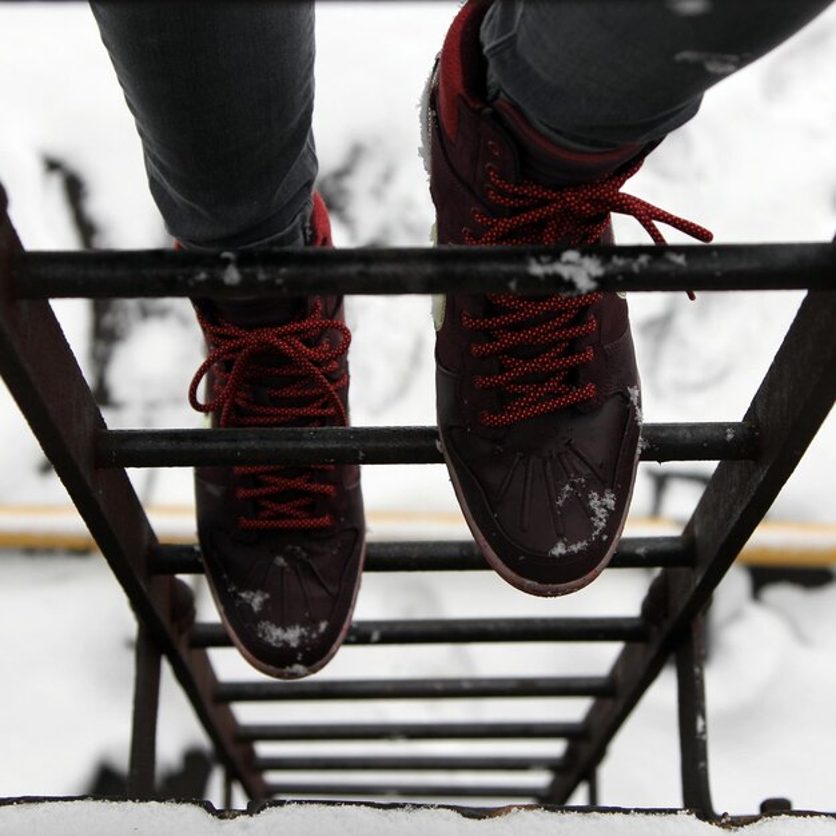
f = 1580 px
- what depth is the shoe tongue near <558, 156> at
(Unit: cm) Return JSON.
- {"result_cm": 75.6}
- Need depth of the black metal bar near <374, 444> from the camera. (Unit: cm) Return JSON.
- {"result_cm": 85.8}
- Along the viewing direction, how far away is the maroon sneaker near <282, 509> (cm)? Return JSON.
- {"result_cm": 94.7}
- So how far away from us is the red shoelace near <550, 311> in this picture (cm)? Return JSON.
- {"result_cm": 83.4}
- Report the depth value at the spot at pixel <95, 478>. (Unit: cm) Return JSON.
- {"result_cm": 86.4}
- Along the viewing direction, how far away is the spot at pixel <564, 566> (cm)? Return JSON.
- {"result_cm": 84.7}
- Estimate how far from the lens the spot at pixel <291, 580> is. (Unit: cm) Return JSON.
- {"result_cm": 95.4}
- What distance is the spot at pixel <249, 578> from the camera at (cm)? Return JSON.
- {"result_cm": 95.8}
